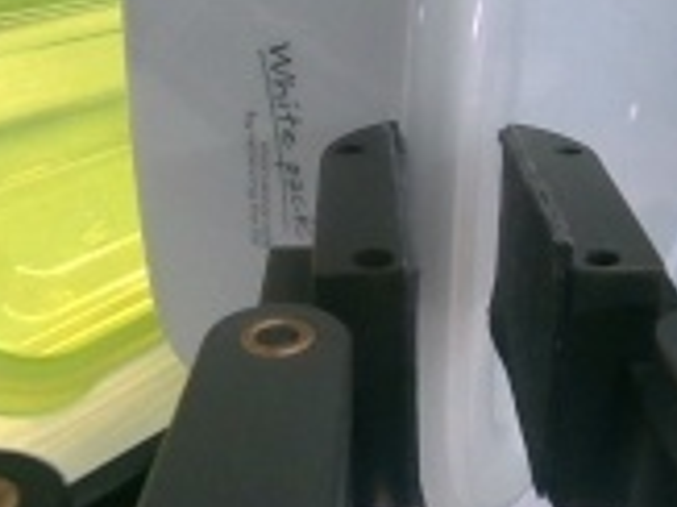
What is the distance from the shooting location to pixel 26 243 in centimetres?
24.9

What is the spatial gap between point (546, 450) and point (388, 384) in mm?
17

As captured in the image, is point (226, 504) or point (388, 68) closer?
point (226, 504)

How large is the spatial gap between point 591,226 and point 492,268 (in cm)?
3.6

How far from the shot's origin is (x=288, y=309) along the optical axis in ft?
0.26

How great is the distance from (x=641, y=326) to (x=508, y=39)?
1.87 inches

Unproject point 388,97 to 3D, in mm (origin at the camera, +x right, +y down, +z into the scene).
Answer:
(7, -21, 119)

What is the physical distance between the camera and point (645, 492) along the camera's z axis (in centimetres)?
8.0

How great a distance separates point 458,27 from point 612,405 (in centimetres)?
4.8

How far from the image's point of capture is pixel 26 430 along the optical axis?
21.4 cm

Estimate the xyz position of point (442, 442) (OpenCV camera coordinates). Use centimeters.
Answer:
(1.5, 2.6, 12.7)

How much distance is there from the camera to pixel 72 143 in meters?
0.28

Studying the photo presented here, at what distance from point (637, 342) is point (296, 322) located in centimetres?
3.0

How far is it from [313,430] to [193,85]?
101mm

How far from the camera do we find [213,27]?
14.4cm

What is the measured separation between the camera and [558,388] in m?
0.08

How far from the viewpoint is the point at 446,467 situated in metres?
0.13

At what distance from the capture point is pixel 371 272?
80mm

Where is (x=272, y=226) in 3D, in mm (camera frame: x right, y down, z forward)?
(-11, -5, 154)
